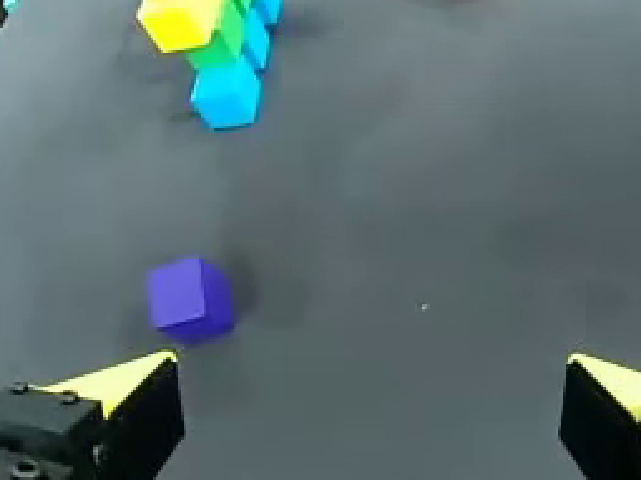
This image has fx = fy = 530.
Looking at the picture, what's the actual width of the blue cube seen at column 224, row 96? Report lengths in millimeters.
42 millimeters
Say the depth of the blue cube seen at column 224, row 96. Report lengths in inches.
11.5 inches
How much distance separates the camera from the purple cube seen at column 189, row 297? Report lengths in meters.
0.229 meters
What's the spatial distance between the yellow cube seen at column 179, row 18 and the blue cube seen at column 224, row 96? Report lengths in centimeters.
5.6 centimeters
